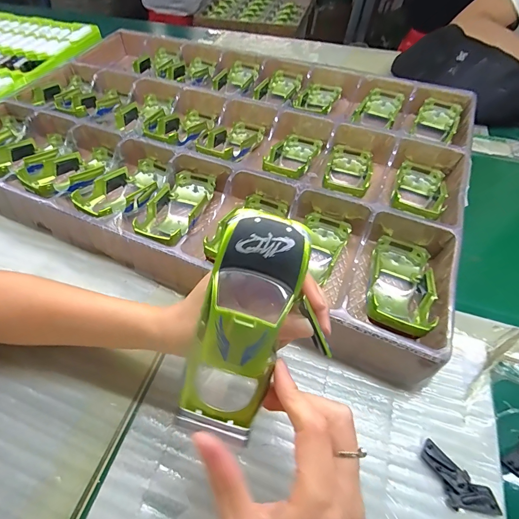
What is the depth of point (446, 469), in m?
0.237
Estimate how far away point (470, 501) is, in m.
0.224
